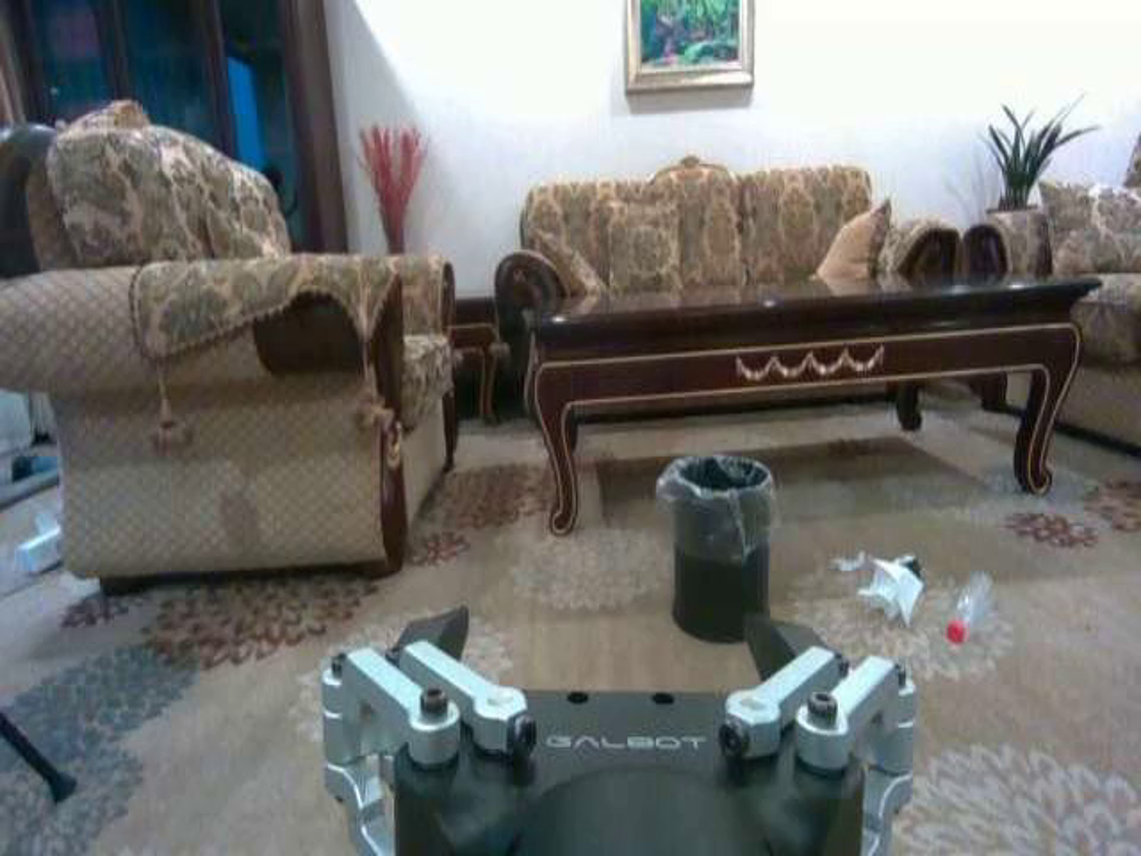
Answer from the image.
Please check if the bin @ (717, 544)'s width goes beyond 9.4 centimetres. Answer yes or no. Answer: Yes
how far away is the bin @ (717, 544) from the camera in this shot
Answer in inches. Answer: 47.2 inches
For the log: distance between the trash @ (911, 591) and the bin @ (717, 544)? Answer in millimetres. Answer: 449 millimetres
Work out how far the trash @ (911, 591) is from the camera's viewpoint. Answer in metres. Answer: 1.252 metres
